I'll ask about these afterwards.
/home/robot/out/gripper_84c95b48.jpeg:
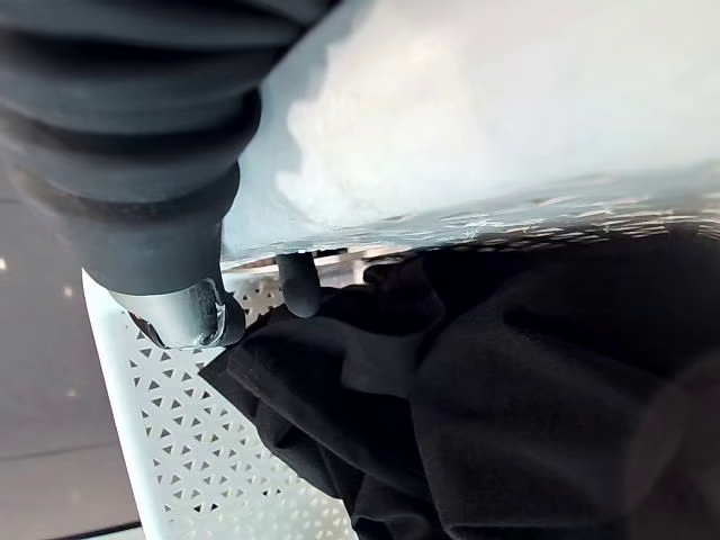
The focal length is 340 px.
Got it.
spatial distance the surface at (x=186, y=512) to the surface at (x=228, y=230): 19.7 centimetres.
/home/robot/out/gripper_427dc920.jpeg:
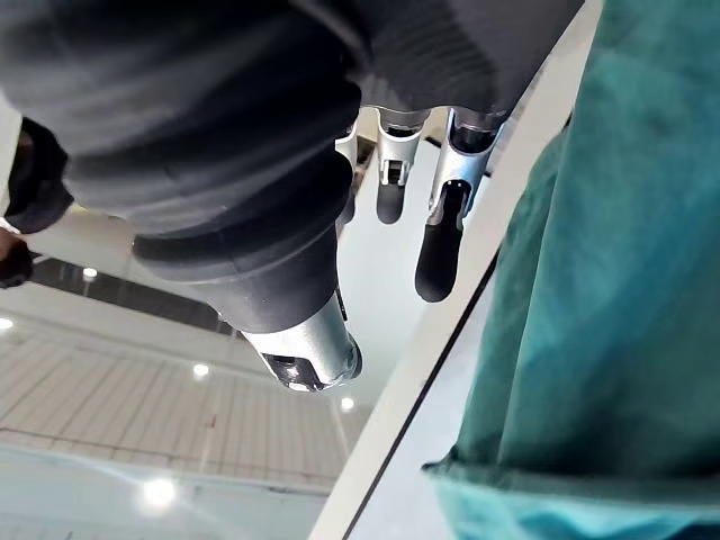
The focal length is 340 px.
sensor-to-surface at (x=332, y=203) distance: 6.4 centimetres.
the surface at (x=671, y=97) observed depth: 8.2 centimetres.
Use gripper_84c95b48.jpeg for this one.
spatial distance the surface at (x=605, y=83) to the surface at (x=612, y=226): 6.2 centimetres.
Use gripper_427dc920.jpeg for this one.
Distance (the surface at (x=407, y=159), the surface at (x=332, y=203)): 11.0 centimetres.
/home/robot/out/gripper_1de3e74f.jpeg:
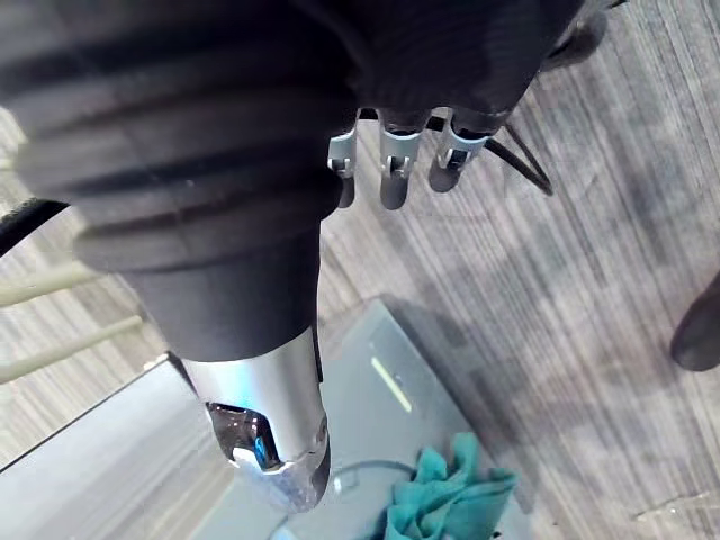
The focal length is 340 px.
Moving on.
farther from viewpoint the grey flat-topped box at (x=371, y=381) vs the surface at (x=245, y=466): The grey flat-topped box at (x=371, y=381).
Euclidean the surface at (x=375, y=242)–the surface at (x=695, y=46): 42.9 centimetres.
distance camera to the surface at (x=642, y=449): 52.7 centimetres.
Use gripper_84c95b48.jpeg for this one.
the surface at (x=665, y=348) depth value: 8.3 centimetres.
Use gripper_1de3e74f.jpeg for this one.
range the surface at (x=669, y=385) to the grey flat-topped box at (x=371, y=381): 43.2 centimetres.
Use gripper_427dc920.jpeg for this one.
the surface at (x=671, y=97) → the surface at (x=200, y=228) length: 11.3 centimetres.
